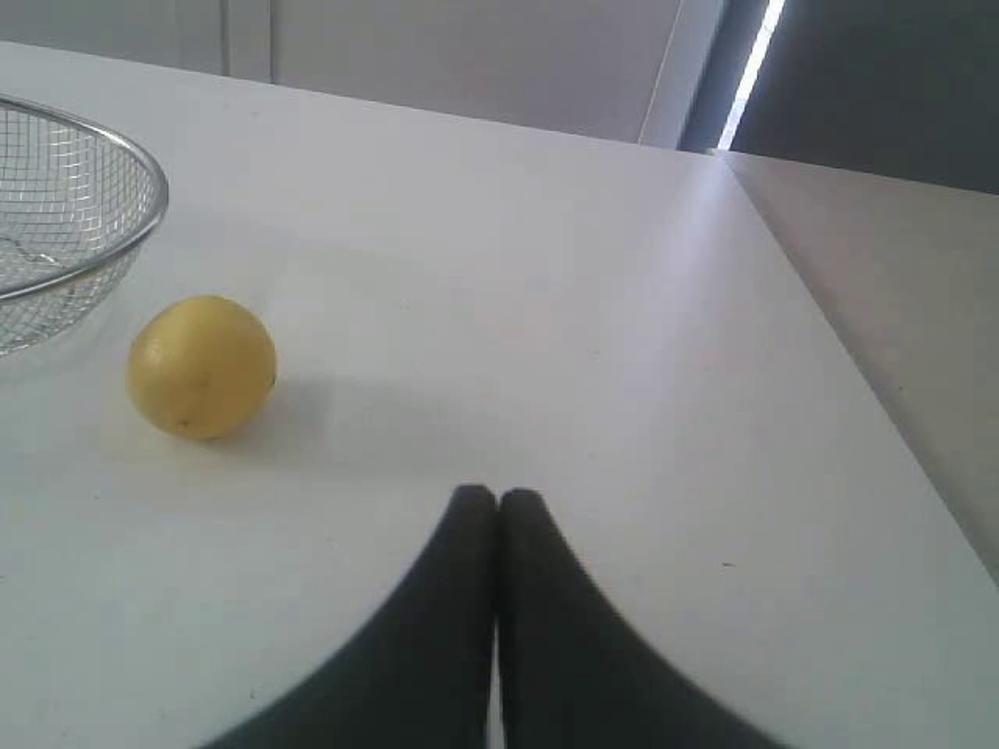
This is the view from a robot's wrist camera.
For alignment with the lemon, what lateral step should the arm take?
116 mm to the left, approximately.
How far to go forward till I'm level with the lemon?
189 mm along the approach axis.
